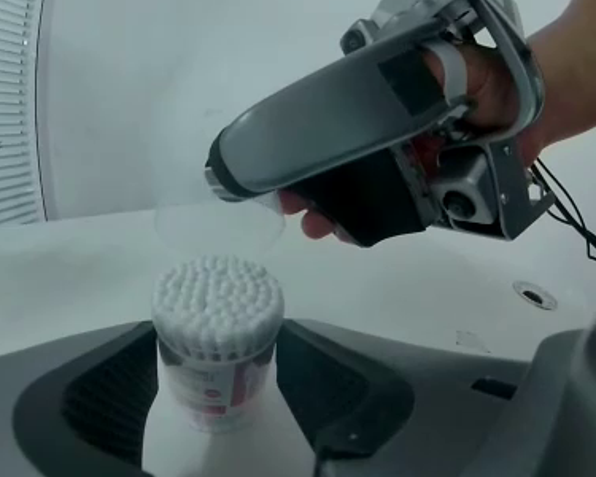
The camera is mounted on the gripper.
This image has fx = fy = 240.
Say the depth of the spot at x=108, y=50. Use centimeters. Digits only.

39.1

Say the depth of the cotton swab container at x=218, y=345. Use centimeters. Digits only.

8.0

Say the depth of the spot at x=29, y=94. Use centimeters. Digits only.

24.3

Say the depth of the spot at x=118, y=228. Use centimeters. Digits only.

30.5

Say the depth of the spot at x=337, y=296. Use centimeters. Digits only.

27.7

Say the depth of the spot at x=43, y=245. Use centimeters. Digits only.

20.5

